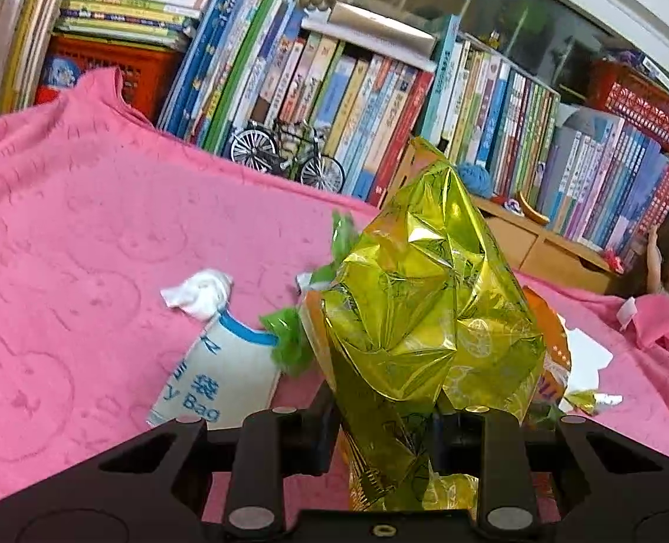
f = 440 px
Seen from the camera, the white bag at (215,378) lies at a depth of 26 centimetres.
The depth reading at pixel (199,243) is 40 centimetres.
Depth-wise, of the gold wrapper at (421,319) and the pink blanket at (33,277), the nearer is the gold wrapper.
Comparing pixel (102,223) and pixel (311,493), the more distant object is pixel (102,223).
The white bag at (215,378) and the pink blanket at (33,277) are 16 centimetres apart.
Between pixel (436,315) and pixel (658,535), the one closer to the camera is pixel (658,535).
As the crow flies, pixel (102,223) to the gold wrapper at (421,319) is 34 centimetres.
